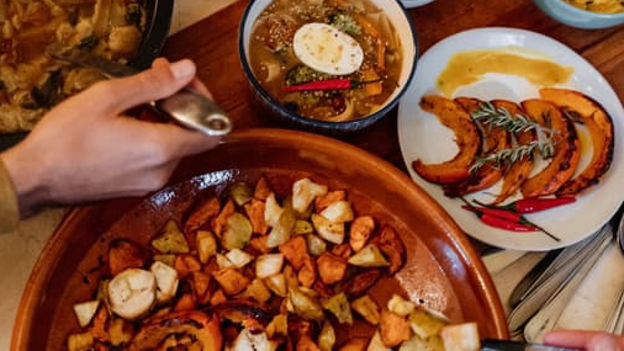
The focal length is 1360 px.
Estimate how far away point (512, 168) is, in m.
1.213
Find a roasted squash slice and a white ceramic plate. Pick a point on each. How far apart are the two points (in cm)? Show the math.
Roasted squash slice: pixel (518, 165), depth ≈ 121.2 cm
White ceramic plate: pixel (516, 88), depth ≈ 126.3 cm
Offset across the image ≈ 6.9 cm
Depth offset = 126.3 − 121.2 = 5.1 cm
Distance = √(offset across the image² + depth offset²) = √(6.9² + 5.1²) = 8.6 cm
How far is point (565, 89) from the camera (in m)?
1.258
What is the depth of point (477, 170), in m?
1.208
